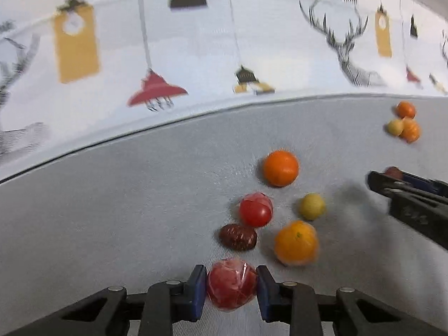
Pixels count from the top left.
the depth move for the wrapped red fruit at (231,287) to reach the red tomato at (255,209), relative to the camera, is farther
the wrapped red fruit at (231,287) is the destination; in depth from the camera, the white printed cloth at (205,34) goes closer
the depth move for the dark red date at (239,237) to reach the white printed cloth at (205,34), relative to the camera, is farther
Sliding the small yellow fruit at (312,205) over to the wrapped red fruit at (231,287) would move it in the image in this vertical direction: down.
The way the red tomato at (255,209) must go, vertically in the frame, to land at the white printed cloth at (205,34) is up.
